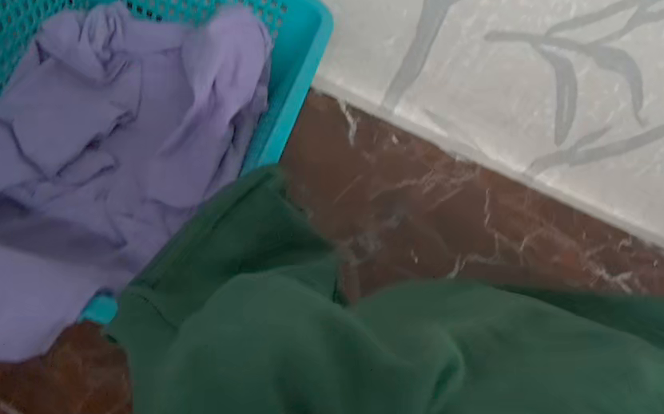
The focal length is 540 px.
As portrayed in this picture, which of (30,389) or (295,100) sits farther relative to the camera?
(295,100)

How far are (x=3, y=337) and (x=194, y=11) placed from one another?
1.168ft

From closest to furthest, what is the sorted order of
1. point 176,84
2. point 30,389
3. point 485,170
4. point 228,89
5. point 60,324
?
point 60,324 → point 30,389 → point 228,89 → point 176,84 → point 485,170

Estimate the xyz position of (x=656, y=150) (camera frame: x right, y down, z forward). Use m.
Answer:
(0.390, -0.065, 0.616)

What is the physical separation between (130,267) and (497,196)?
403 mm

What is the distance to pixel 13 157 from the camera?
1.429 feet

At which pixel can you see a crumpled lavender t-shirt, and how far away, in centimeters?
(101,159), 46.0 centimeters

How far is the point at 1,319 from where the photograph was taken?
30.1 centimetres

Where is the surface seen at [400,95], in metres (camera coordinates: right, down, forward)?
(0.086, -0.130, 0.647)

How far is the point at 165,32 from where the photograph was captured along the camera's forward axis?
1.793ft

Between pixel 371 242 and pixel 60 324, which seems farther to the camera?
pixel 371 242

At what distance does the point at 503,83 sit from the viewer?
1.969 feet

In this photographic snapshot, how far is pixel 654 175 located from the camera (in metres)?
0.642

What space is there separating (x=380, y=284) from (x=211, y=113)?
210 mm

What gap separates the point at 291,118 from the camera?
43.4 centimetres

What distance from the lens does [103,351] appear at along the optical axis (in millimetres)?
408

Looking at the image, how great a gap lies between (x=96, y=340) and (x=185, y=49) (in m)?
0.254

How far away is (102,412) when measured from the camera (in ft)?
1.273
